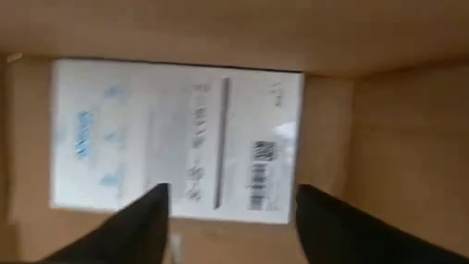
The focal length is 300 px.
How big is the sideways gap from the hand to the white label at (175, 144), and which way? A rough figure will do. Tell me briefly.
Approximately 29 millimeters left.

